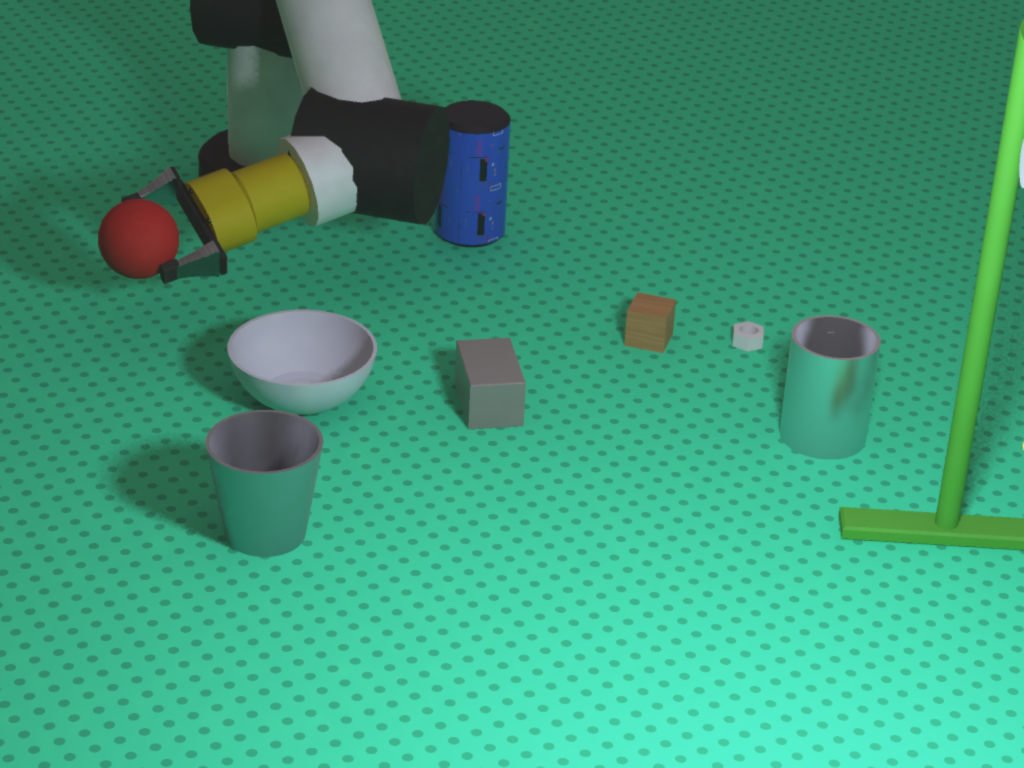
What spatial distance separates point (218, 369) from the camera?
193.2 centimetres

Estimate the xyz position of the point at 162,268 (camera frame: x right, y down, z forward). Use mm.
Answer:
(-288, -95, 1908)

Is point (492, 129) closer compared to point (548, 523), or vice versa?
point (548, 523)

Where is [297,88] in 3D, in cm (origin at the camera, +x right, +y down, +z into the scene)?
(-19.9, -27.4, 214.4)

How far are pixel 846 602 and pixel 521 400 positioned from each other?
32.6 cm

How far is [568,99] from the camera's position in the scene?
242.6 centimetres

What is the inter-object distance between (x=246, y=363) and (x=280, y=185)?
0.160 meters

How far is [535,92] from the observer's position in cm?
243.7

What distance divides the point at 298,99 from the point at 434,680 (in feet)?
2.431

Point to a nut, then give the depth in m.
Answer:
(748, 336), 1.992 m

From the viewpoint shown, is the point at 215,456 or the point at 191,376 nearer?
the point at 215,456

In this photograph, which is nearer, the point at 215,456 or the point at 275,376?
the point at 215,456

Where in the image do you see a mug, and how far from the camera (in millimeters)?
(829, 386), 1822 millimeters

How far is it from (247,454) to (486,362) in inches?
9.45

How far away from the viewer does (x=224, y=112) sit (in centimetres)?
236.0

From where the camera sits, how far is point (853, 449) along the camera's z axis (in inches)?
73.24

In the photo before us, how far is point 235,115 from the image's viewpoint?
2161 mm

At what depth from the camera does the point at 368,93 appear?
198.1cm

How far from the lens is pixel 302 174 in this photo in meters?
1.957
